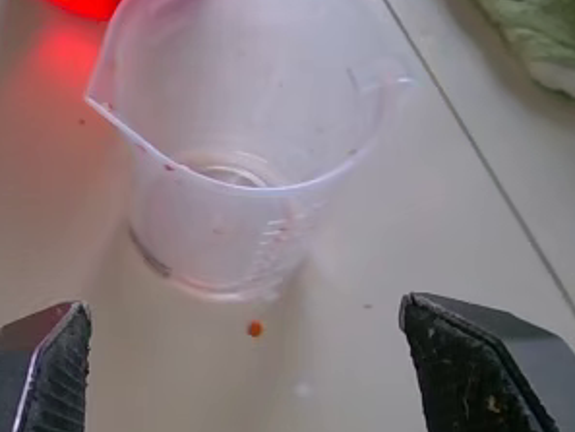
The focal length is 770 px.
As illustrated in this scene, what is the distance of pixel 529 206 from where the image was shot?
30.8 cm

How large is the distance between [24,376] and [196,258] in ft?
0.57

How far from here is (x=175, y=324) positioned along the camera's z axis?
10.27 inches

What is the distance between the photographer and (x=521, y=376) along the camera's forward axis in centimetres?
7.6

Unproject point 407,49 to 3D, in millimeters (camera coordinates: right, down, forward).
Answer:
(49, -69, 334)

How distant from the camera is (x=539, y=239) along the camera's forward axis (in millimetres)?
302

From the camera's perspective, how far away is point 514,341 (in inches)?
3.19

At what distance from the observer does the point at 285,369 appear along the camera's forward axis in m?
0.26

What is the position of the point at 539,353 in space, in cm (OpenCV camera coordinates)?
(2.5, 1.4, 7.9)

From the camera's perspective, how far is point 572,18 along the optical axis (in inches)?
13.16

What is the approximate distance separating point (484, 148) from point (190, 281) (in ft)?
0.43

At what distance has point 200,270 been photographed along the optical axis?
252 millimetres

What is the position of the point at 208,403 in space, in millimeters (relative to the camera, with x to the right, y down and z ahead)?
(-26, 62, 250)

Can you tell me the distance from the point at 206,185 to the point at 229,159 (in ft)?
0.29

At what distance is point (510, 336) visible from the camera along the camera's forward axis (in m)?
0.08

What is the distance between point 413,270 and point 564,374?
0.691 feet

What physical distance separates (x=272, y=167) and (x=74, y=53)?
0.10 meters
